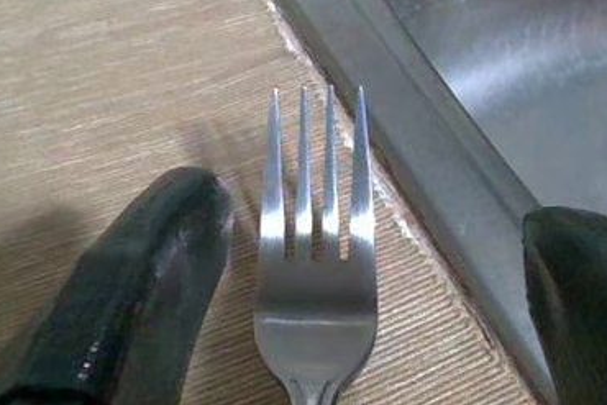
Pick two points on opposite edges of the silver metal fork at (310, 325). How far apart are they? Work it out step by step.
Actual size ≈ 2.5 cm
Endpoints: (255, 325), (376, 325)
Size in pixels = 376 − 255 = 121 px
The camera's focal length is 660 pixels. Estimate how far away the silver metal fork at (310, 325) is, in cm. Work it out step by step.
Depth = focal length × actual size ÷ size in pixels = 660 × 2.5 ÷ 121 = 13.6 cm
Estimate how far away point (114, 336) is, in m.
0.07
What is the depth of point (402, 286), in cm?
16.0
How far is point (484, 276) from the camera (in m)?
0.16
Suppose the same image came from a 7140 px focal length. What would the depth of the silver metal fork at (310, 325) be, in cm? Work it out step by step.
Depth = focal length × actual size ÷ size in pixels = 7140 × 2.5 ÷ 121 = 147.5 cm
